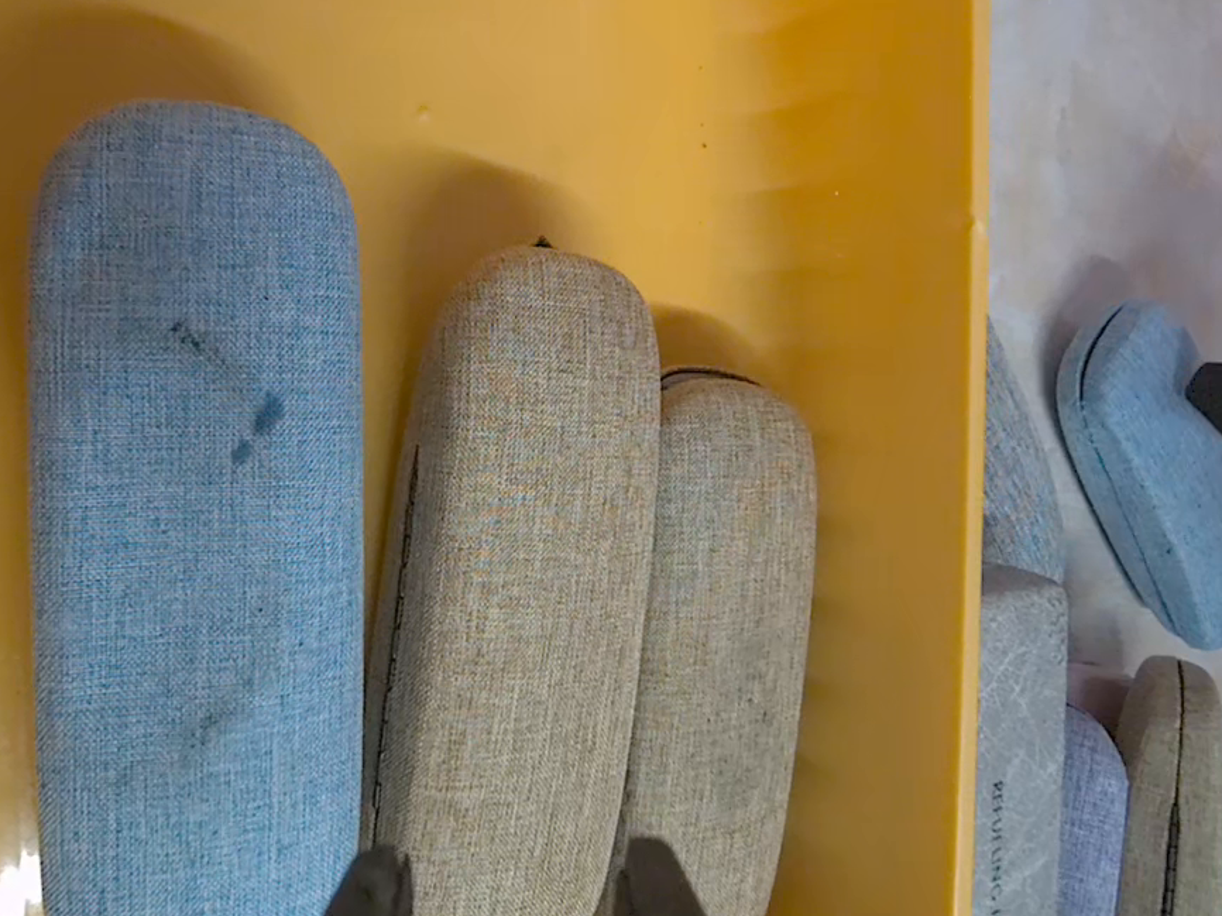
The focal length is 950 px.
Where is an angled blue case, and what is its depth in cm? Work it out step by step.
Pixel: (194, 232)
Opposite edges: (31, 554), (360, 554)
Span in pixels = 360 - 31 = 329 px
Real span ≈ 5.6 cm
Depth = focal length × real span / span in pixels = 950 × 5.6 / 329 = 16.2 cm
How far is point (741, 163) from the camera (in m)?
0.274
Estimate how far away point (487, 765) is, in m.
0.196
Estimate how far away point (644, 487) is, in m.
0.218
